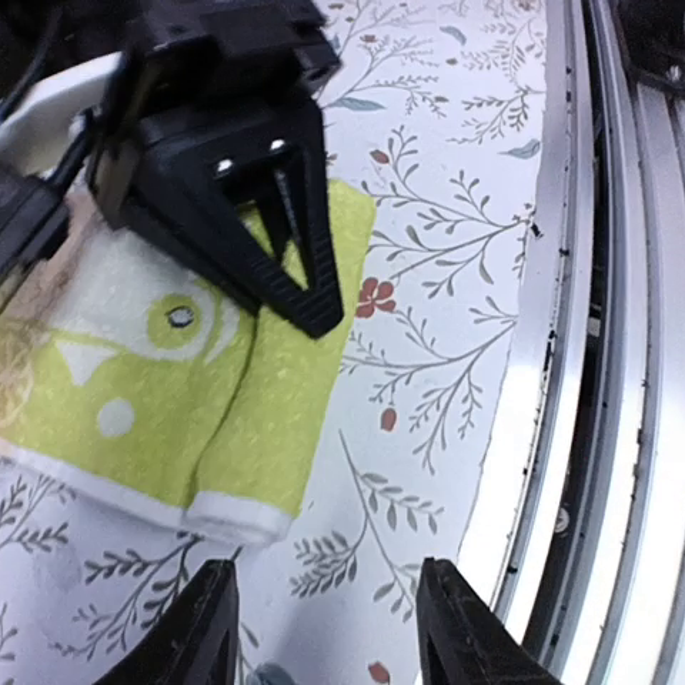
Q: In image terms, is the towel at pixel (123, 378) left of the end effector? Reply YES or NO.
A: YES
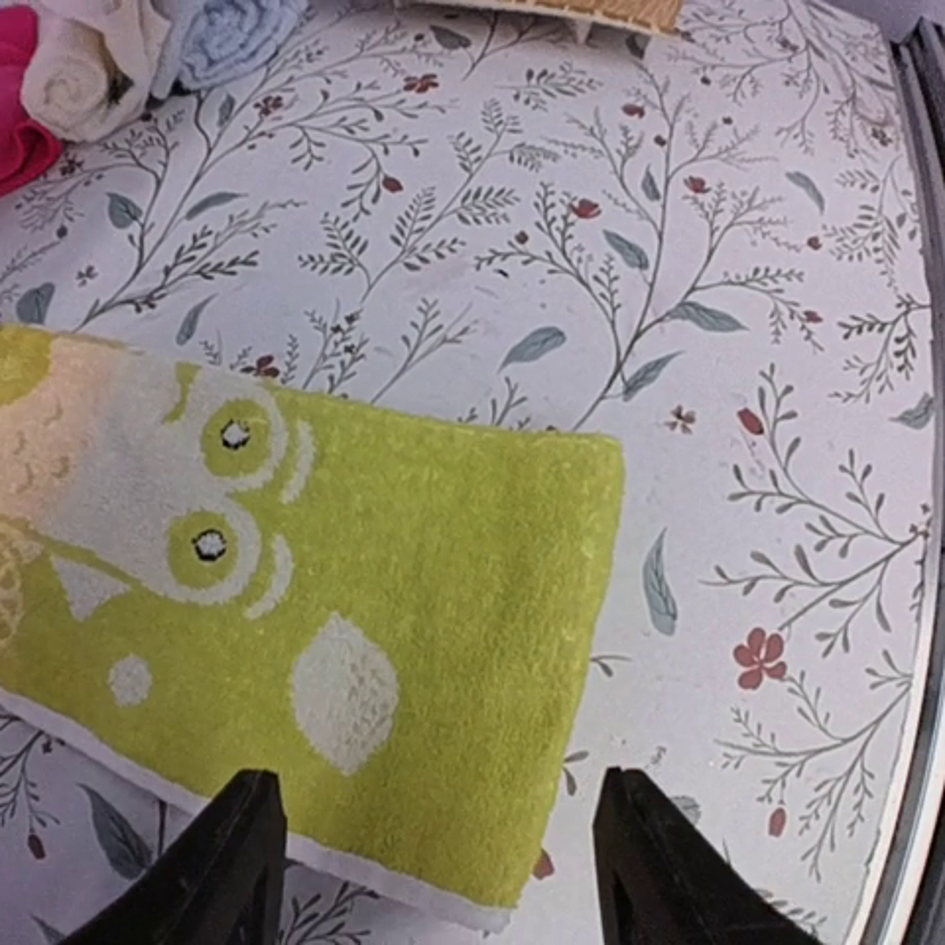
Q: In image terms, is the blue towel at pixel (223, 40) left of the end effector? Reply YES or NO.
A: YES
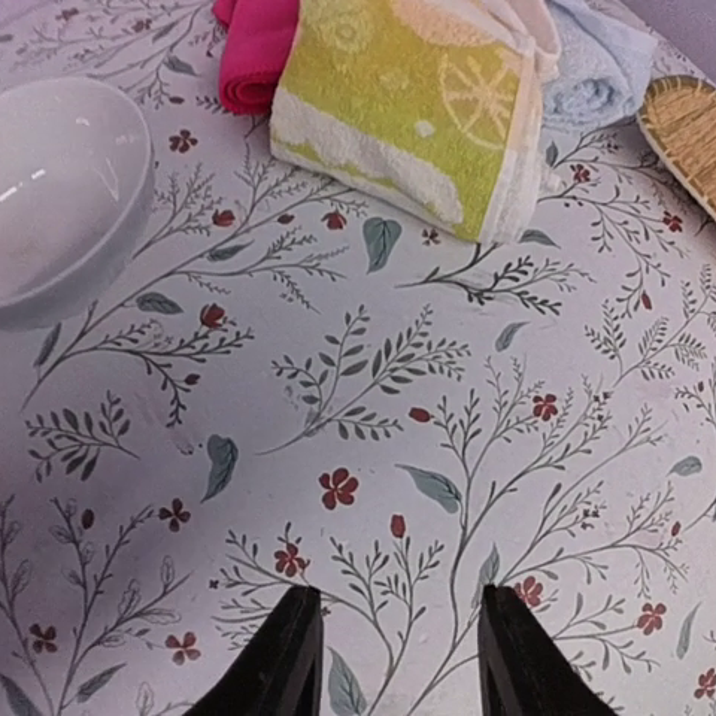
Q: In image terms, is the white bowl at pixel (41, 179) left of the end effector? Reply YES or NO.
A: YES
